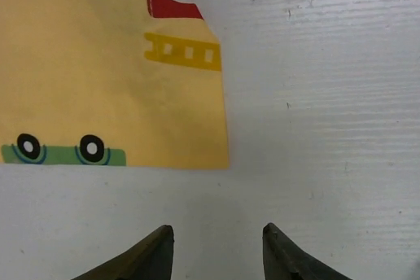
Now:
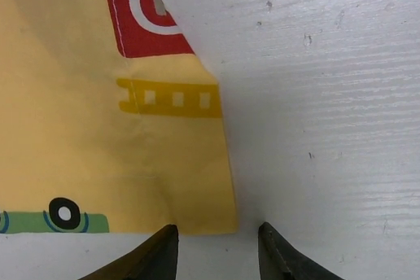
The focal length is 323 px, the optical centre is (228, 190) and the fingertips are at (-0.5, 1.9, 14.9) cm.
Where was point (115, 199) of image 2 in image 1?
[134, 136]
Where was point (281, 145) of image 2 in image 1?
[265, 95]
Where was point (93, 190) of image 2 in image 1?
[116, 128]
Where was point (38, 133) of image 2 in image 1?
[79, 78]
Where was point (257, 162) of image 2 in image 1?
[246, 109]
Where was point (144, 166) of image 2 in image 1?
[160, 107]
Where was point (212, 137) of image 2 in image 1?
[213, 86]
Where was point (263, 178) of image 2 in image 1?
[250, 122]
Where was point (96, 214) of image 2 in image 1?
[117, 149]
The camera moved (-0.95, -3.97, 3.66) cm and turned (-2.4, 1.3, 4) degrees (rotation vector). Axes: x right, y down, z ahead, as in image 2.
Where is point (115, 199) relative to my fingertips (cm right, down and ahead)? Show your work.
Match in image 1: (134, 136)
Lens distortion: small
With the camera's turn undone = (134, 136) rotated by (2.4, -1.3, -4) degrees = (121, 129)
Disparity in y = 129 − 199 = -70 px
Pixels from centre = 129 − 190 = -61 px
Depth = (focal length × move down − pixels from centre × move ahead) ÷ disparity = (323 × (-3.97) − (-61) × 3.66) ÷ (-70) = (-1282.31 − (-223.26)) ÷ (-70) = -1059.05 ÷ (-70) = 15.1 cm
Right of the camera = (x − centre x) × depth ÷ focal length = (115 − 228) × 15.1 ÷ 323 = -5.3 cm
Down from the camera = (y − centre y) × depth ÷ focal length = (199 − 190) × 15.1 ÷ 323 = 0.4 cm
Offset = (right, down, depth) − fingertips = (-5.3, 0.4, 15.1) − (-0.5, 1.9, 14.9) = (-4.8, -1.5, 0.2) cm
Would the fingertips close on that exact spot? maybe
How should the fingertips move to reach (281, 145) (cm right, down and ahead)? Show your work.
Match in image 1: (265, 95)
Lens distortion: small
With the camera's turn undone = (265, 95) rotated by (2.4, -1.3, -4) degrees = (251, 78)
Disparity in y = 78 − 145 = -67 px
Pixels from centre = 78 − 190 = -112 px
Depth = (focal length × move down − pixels from centre × move ahead) ÷ disparity = (323 × (-3.97) − (-112) × 3.66) ÷ (-67) = (-1282.31 − (-409.92)) ÷ (-67) = -872.39 ÷ (-67) = 13.0 cm
Right of the camera = (x − centre x) × depth ÷ focal length = (281 − 228) × 13.0 ÷ 323 = 2.1 cm
Down from the camera = (y − centre y) × depth ÷ focal length = (145 − 190) × 13.0 ÷ 323 = -1.8 cm
Offset = (right, down, depth) − fingertips = (2.1, -1.8, 13.0) − (-0.5, 1.9, 14.9) = (2.6, -3.7, -1.9) cm
Would the fingertips close on that exact spot? no
